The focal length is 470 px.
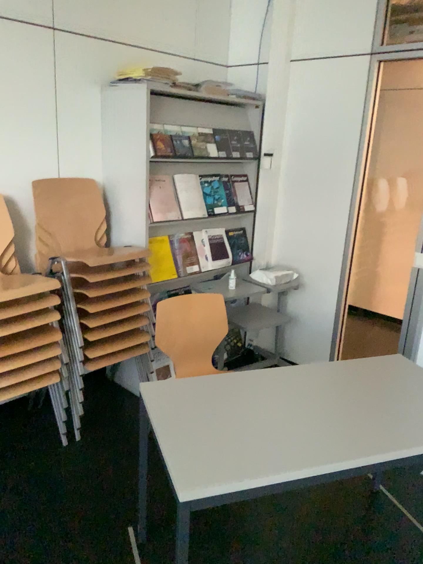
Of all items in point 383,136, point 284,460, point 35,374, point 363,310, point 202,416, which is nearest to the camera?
point 284,460

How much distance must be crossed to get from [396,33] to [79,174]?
229 centimetres

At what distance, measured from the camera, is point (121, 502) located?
217 centimetres

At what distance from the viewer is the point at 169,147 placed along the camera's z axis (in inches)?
108

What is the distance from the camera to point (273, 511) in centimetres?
214

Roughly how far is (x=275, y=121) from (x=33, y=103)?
1583 millimetres

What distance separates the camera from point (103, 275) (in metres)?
2.42

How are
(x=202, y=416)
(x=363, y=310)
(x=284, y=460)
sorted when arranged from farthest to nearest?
1. (x=363, y=310)
2. (x=202, y=416)
3. (x=284, y=460)

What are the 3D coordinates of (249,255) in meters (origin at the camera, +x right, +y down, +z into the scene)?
(0.28, -0.15, 3.48)

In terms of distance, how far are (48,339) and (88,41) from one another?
1.67 meters

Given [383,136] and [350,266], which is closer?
[350,266]

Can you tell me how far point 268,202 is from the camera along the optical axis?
11.1ft

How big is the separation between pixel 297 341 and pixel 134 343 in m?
1.30

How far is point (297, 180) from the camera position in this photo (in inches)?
126

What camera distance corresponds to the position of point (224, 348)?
2.72 m

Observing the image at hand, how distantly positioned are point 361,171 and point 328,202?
282mm

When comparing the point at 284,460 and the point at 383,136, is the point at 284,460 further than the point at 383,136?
No

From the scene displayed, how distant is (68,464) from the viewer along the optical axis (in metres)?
2.38

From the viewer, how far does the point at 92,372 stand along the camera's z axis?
3.09 meters

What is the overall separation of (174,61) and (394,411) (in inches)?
101

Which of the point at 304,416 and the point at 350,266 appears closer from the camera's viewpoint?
the point at 304,416

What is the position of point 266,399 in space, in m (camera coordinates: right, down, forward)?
(0.20, 0.45, 1.71)

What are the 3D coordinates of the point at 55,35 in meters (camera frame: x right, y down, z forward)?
(-0.83, -1.28, 2.50)
